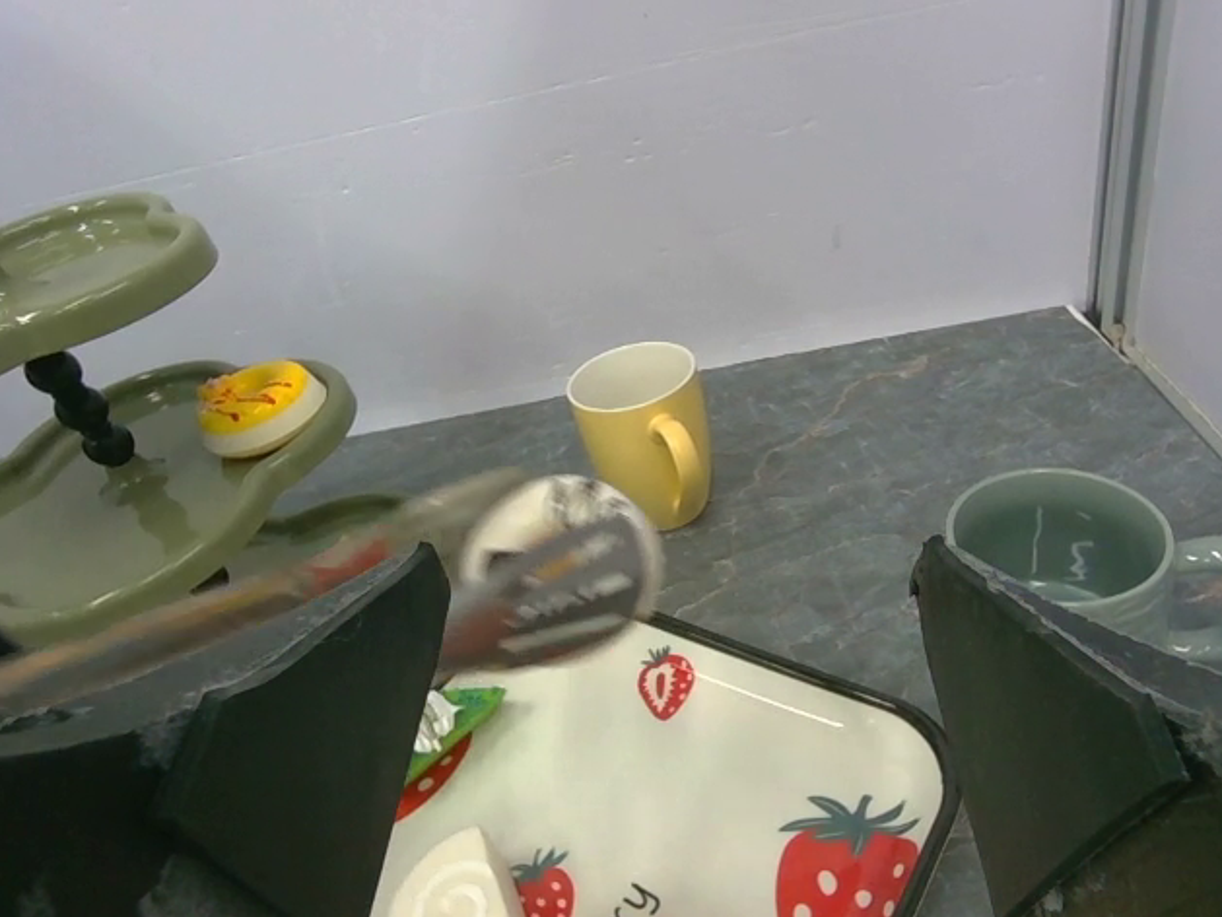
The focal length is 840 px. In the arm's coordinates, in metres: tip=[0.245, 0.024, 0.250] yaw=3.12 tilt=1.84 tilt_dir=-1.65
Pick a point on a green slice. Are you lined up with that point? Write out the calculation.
Green slice: at (476, 700)
Going straight down, the gripper lands: below the image
Error right in the image ≈ -0.149 m
Error up in the image ≈ 0.163 m
Image right, in the arm's axes = (cos(yaw), sin(yaw)) = (cos(3.12), sin(3.12)) = (-1.000, 0.022)
Image up, in the arm's axes = (-sin(yaw), cos(yaw)) = (-0.022, -1.000)
Move = error right × image right + error up × image up = -0.149 × (-1.000, 0.022) + 0.163 × (-0.022, -1.000) = (0.145, -0.166) m
New position = tip + move = (0.245, 0.024) + (0.145, -0.166) = (0.390, -0.142) m
Distance to move = √(0.145² + (-0.166)²) = 0.220 m
Lined up (within 0.02 m)? 0.220 ≥ 0.02, so no
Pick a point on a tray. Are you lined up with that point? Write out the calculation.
Tray: at (659, 758)
Going straight down, the gripper lands: below the image
Error right in the image ≈ -0.061 m
Error up in the image ≈ 0.136 m
Image right, in the arm's axes = (cos(yaw), sin(yaw)) = (cos(3.12), sin(3.12)) = (-1.000, 0.022)
Image up, in the arm's axes = (-sin(yaw), cos(yaw)) = (-0.022, -1.000)
Move = error right × image right + error up × image up = -0.061 × (-1.000, 0.022) + 0.136 × (-0.022, -1.000) = (0.058, -0.137) m
New position = tip + move = (0.245, 0.024) + (0.058, -0.137) = (0.303, -0.113) m
Distance to move = √(0.058² + (-0.137)²) = 0.149 m
Lined up (within 0.02 m)? 0.149 ≥ 0.02, so no
